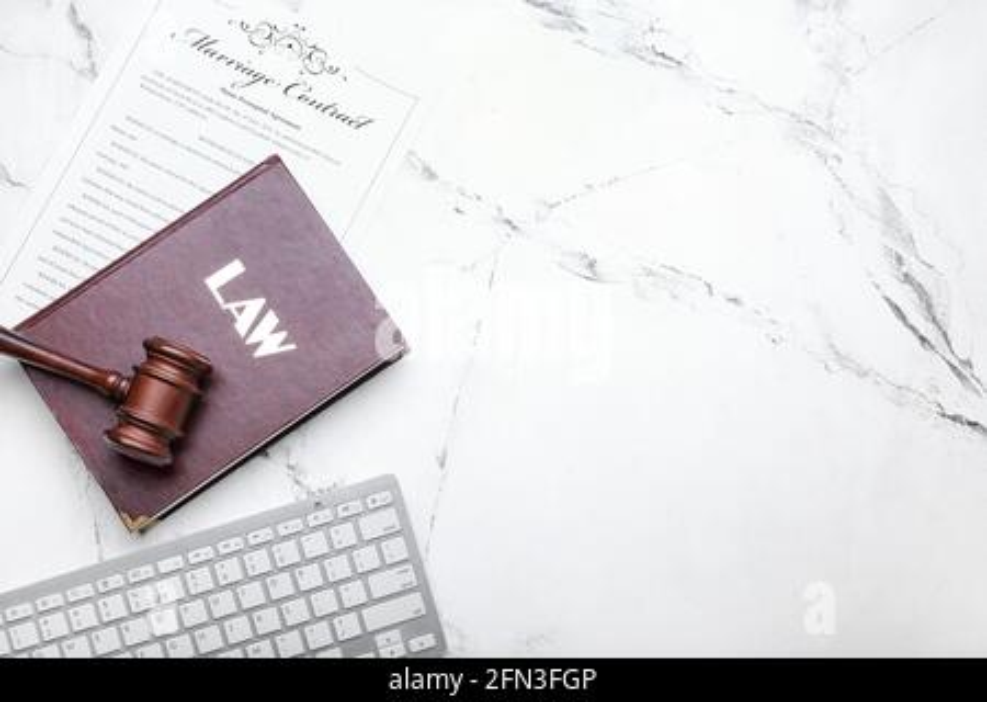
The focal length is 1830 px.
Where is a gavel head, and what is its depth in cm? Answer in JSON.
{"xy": [159, 402], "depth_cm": 113.1}
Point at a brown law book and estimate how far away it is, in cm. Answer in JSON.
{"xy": [224, 314], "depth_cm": 116.9}
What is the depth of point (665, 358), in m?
1.187
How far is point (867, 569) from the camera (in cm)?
118.4
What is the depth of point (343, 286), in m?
1.169
